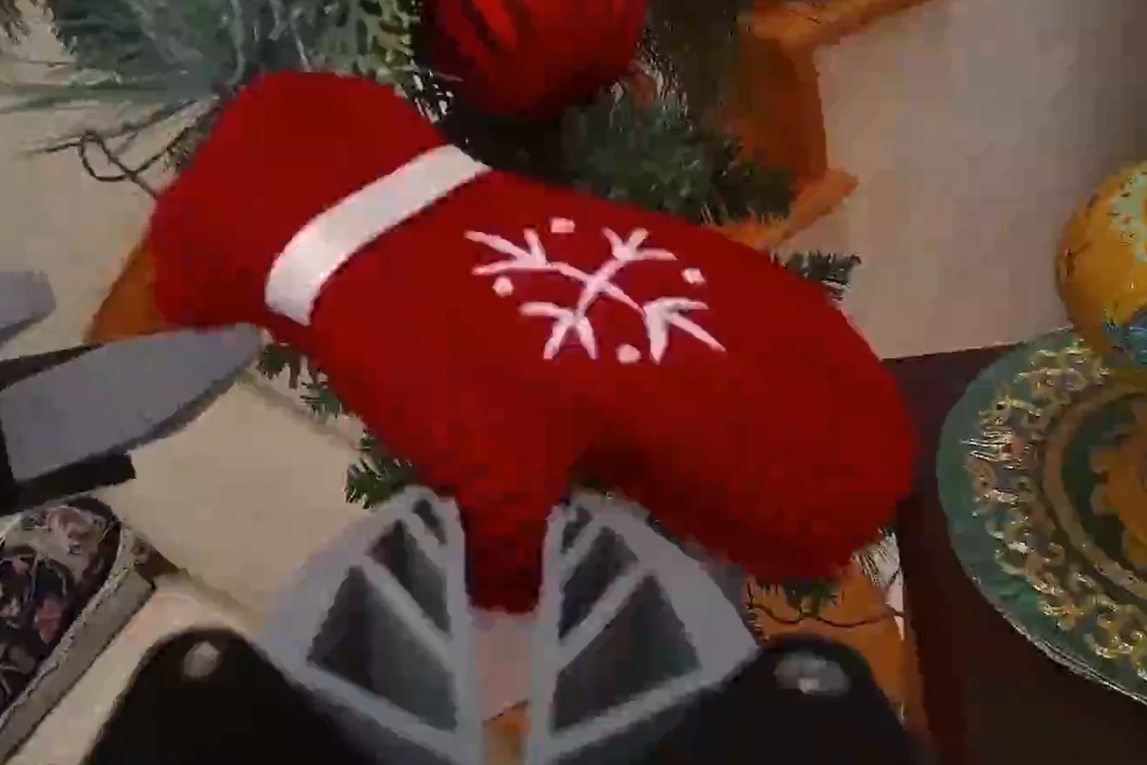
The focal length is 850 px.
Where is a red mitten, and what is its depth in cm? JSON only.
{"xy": [528, 336], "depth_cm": 11.1}
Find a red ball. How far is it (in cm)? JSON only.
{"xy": [536, 3], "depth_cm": 26.0}
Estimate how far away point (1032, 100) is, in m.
0.96
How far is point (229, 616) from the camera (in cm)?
140.8
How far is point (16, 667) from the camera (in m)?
1.31
